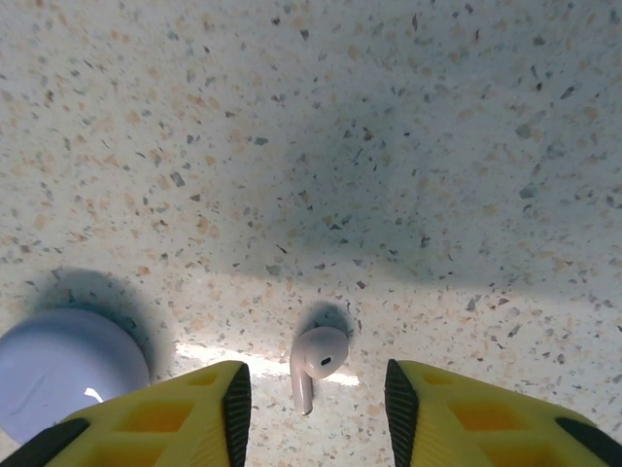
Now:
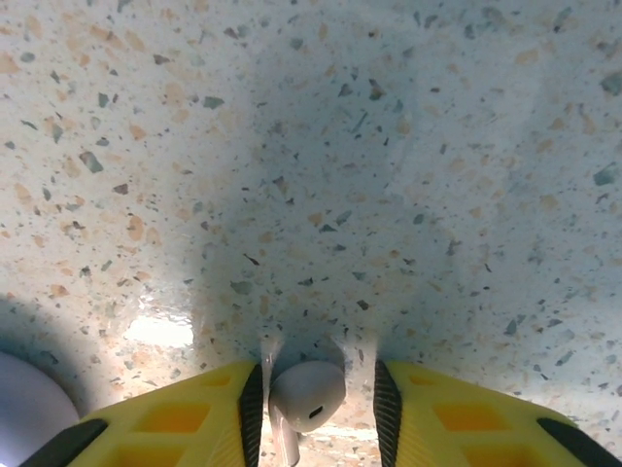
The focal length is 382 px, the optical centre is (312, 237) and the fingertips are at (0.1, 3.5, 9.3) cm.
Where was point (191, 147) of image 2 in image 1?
[245, 170]
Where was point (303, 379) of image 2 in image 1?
[316, 338]
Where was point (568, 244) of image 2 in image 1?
[506, 241]
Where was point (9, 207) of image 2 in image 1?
[118, 210]
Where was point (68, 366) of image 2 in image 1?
[143, 330]
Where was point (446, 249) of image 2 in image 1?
[419, 243]
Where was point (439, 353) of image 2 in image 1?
[418, 325]
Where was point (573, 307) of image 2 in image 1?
[516, 289]
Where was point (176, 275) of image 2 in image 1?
[227, 260]
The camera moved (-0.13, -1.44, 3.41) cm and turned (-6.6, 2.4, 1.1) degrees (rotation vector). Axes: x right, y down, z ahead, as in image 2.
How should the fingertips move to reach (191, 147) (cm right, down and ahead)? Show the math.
In image 1: (245, 170)
Lens distortion: small
With the camera's turn undone = (245, 170) rotated by (6.6, -2.4, -1.1) degrees = (225, 124)
Shift in x = 225 − 191 = 34 px
Pixels from centre = 225 − 312 = -87 px
Depth = (focal length × move right − pixels from centre × move ahead) ÷ shift = (382 × (-0.13) − (-87) × 3.41) ÷ 34 = (-49.66 − (-296.67)) ÷ 34 = 247.01 ÷ 34 = 7.3 cm
Right of the camera = (x − centre x) × depth ÷ focal length = (191 − 312) × 7.3 ÷ 382 = -2.3 cm
Down from the camera = (y − centre y) × depth ÷ focal length = (147 − 237) × 7.3 ÷ 382 = -1.7 cm
Offset = (right, down, depth) − fingertips = (-2.3, -1.7, 7.3) − (0.1, 3.5, 9.3) = (-2.4, -5.2, -2.0) cm
Between the fingers? no
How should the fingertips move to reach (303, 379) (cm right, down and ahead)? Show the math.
In image 1: (316, 338)
Lens distortion: small
With the camera's turn undone = (316, 338) rotated by (6.6, -2.4, -1.1) degrees = (302, 292)
Shift in y = 292 − 379 = -87 px
Pixels from centre = 292 − 237 = 55 px
Depth = (focal length × move down − pixels from centre × move ahead) ÷ shift = (382 × (-1.44) − 55 × 3.41) ÷ (-87) = (-550.08 − 187.55) ÷ (-87) = -737.63 ÷ (-87) = 8.5 cm
Right of the camera = (x − centre x) × depth ÷ focal length = (303 − 312) × 8.5 ÷ 382 = -0.2 cm
Down from the camera = (y − centre y) × depth ÷ focal length = (379 − 237) × 8.5 ÷ 382 = 3.2 cm
Offset = (right, down, depth) − fingertips = (-0.2, 3.2, 8.5) − (0.1, 3.5, 9.3) = (-0.3, -0.3, -0.8) cm
Between the fingers? yes
